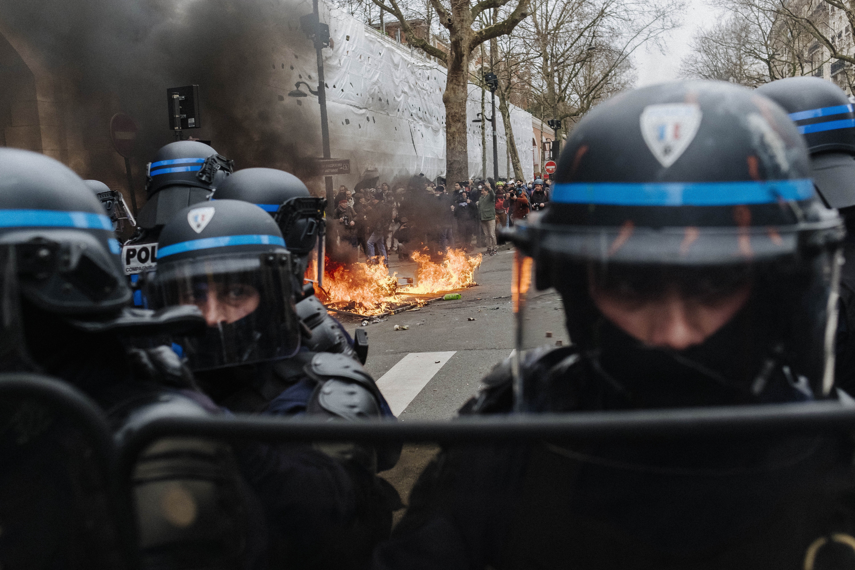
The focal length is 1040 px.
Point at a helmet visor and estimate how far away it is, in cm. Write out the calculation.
Location: (679, 329)
Edges: (517, 329), (833, 331)
Size in the image = √((833 - 517)² + (331 - 329)²) = 316 px
Actual size ≈ 30.7 cm
Depth = focal length × actual size / size in the image = 1040 × 30.7 / 316 = 101.0 cm
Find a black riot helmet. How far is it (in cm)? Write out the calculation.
Location: (688, 248)
Edges: (593, 109), (788, 399)
Size in the image = √((788 - 593)² + (399 - 109)²) = 349 px
Actual size ≈ 34.2 cm
Depth = focal length × actual size / size in the image = 1040 × 34.2 / 349 = 101.9 cm
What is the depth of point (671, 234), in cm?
100.5
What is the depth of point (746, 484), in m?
0.925
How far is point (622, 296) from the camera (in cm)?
101.7
